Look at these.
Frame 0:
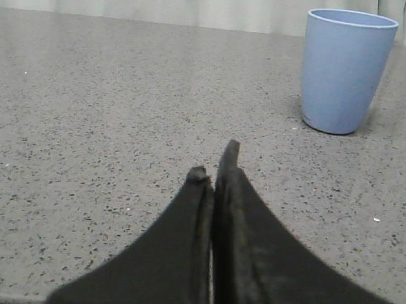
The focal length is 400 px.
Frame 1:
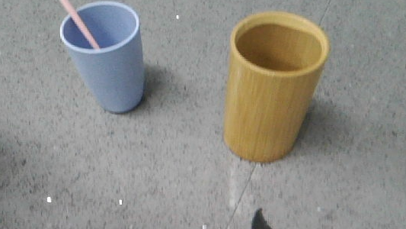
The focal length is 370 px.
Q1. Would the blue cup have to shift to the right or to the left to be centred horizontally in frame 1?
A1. right

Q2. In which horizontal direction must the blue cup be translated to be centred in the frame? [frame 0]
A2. left

